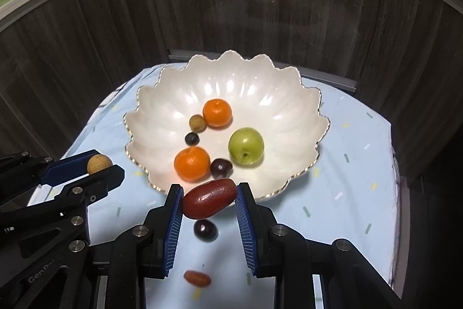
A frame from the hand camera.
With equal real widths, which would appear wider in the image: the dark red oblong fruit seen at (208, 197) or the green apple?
the dark red oblong fruit

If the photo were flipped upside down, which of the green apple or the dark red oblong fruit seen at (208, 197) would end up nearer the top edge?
the dark red oblong fruit

